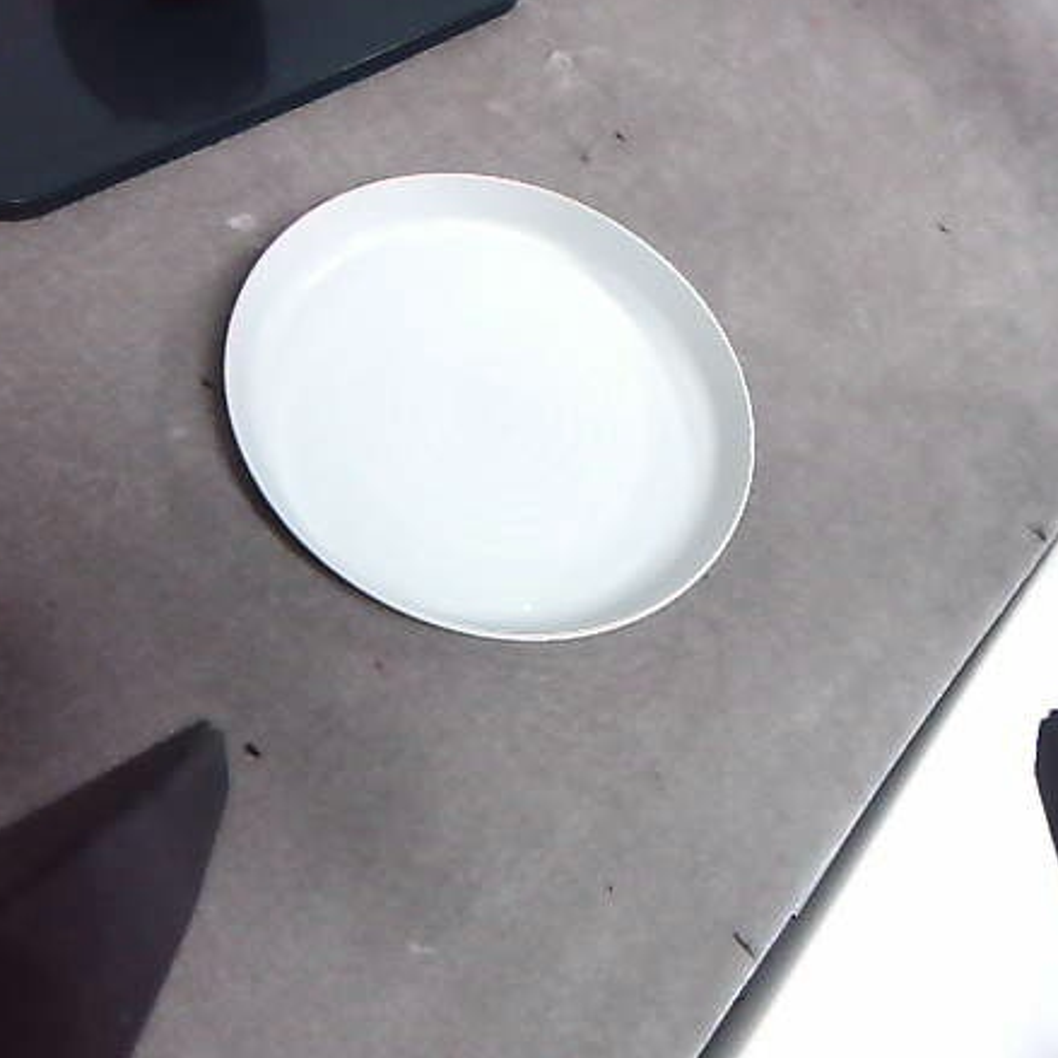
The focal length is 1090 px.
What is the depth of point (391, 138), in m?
0.438
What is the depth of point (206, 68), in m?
0.416
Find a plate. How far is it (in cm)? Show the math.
Position in the image: (490, 403)
Edges: (245, 284), (734, 529)
Apparent span = sqrt((734 - 245)**2 + (529 - 284)**2) = 547 px
Actual span ~ 18.8 cm
Depth = focal length * actual span / apparent span = 1090 * 18.8 / 547 = 37.5 cm
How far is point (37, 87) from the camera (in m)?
0.386
